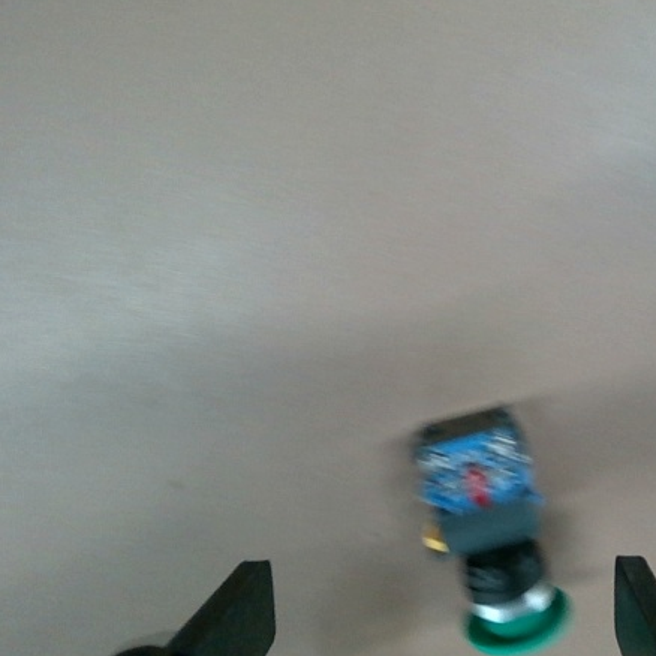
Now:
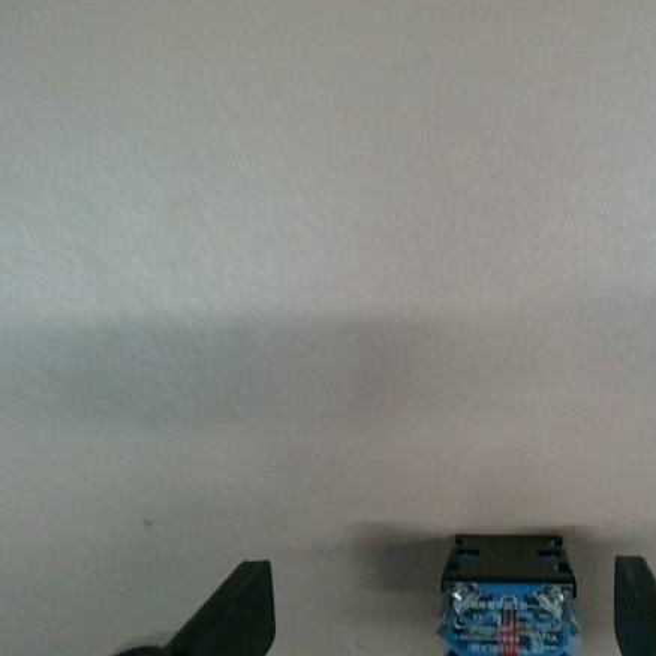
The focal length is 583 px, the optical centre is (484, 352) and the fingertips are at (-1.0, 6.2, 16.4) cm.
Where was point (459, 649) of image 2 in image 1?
[444, 504]
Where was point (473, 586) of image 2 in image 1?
[439, 452]
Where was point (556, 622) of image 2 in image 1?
[513, 462]
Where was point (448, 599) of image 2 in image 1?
[424, 468]
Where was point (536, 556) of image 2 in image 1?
[488, 419]
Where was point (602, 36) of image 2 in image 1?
out of view
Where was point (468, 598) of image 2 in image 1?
[438, 462]
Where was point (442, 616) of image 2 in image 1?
[423, 482]
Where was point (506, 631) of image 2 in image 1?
[476, 479]
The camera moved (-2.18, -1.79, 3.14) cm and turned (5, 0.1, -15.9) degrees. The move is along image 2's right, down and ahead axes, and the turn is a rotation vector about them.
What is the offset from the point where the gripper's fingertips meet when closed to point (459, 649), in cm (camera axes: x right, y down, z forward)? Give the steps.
In image 1: (444, 504)
Lens distortion: small
Without the rotation = (444, 504) rotated by (-5, -0.1, 15.9) degrees = (394, 542)
Shift in y = 542 − 649 = -107 px
Pixels from centre = 542 − 352 = 190 px
Depth = (focal length × move down − pixels from centre × move ahead) ÷ shift = (583 × (-1.79) − 190 × 3.14) ÷ (-107) = (-1043.57 − 596.6) ÷ (-107) = -1640.17 ÷ (-107) = 15.3 cm
Right of the camera = (x − centre x) × depth ÷ focal length = (459 − 484) × 15.3 ÷ 583 = -0.7 cm
Down from the camera = (y − centre y) × depth ÷ focal length = (649 − 352) × 15.3 ÷ 583 = 7.8 cm
From the fingertips = (right, down, depth) − fingertips = (-0.7, 7.8, 15.3) − (-1.0, 6.2, 16.4) = (0.3, 1.6, -1.1) cm
Would closing now pinch that exact spot? maybe
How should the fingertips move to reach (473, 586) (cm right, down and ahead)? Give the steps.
In image 1: (439, 452)
Lens distortion: small
Without the rotation = (439, 452) rotated by (-5, -0.1, 15.9) degrees = (404, 488)
Shift in y = 488 − 586 = -98 px
Pixels from centre = 488 − 352 = 136 px
Depth = (focal length × move down − pixels from centre × move ahead) ÷ shift = (583 × (-1.79) − 136 × 3.14) ÷ (-98) = (-1043.57 − 427.04) ÷ (-98) = -1470.61 ÷ (-98) = 15.0 cm
Right of the camera = (x − centre x) × depth ÷ focal length = (473 − 484) × 15.0 ÷ 583 = -0.3 cm
Down from the camera = (y − centre y) × depth ÷ focal length = (586 − 352) × 15.0 ÷ 583 = 6.0 cm
From the fingertips = (right, down, depth) − fingertips = (-0.3, 6.0, 15.0) − (-1.0, 6.2, 16.4) = (0.7, -0.2, -1.4) cm
Would closing now pinch that exact spot? yes
